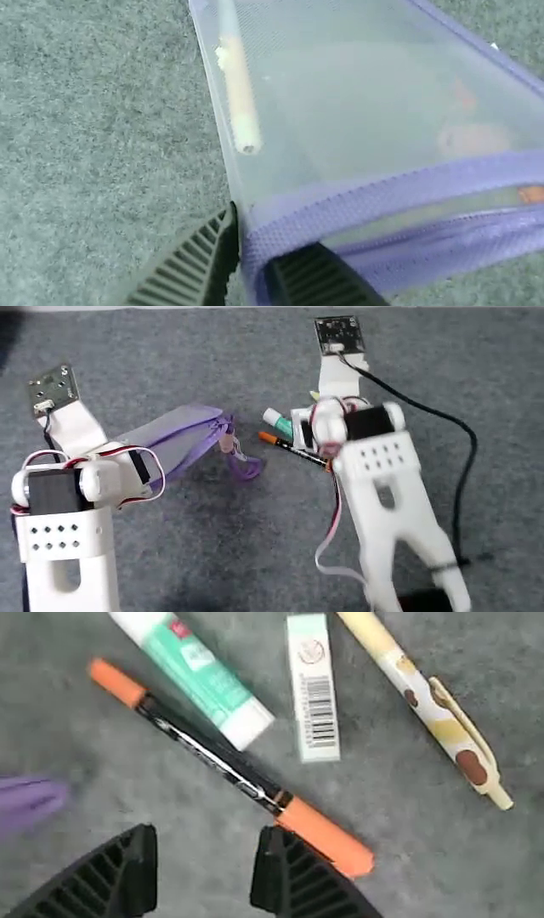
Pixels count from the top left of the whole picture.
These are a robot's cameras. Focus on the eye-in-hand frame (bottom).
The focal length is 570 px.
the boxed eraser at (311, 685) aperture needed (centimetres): 1.6
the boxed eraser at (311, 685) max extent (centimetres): 6.0
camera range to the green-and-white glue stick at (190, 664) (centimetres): 22.4
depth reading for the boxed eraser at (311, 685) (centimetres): 22.4
